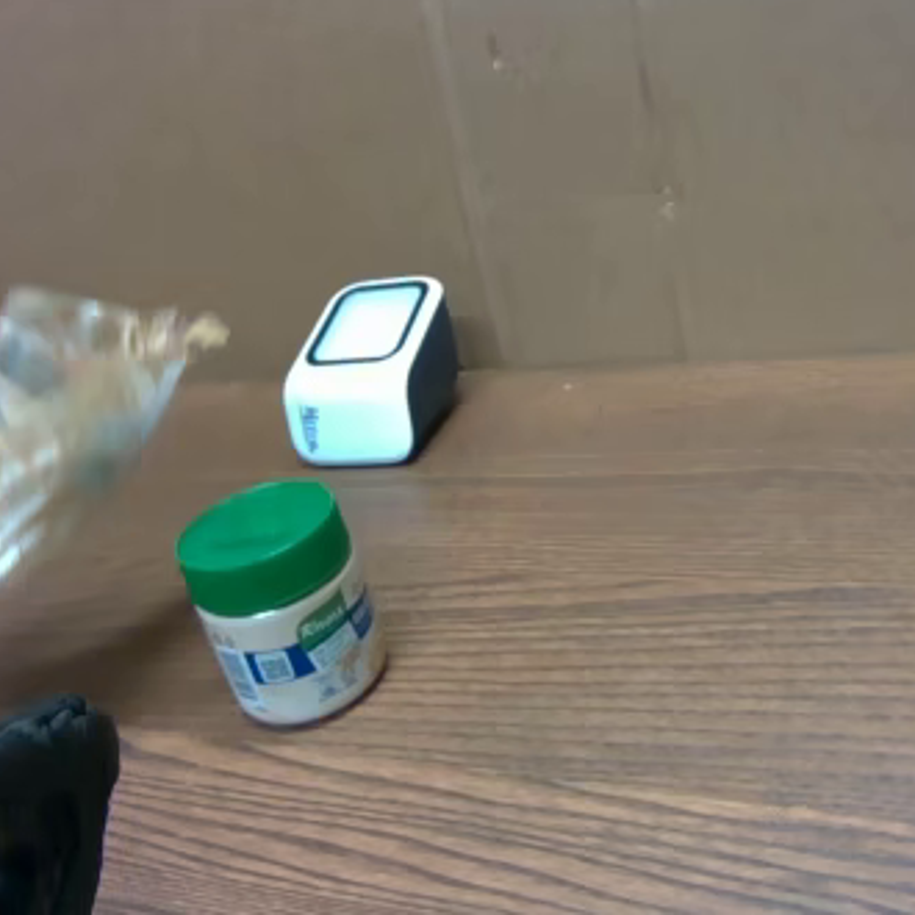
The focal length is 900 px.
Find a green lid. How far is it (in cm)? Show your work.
Position in the image: (267, 542)
Endpoints: (184, 579), (339, 519)
Span in the image = √((339 - 184)² + (579 - 519)²) = 166 px
Real span ≈ 6.2 cm
Distance = focal length · real span / span in the image = 900 · 6.2 / 166 = 33.6 cm
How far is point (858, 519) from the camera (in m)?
0.436
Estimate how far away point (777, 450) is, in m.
0.511
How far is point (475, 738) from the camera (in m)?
0.352
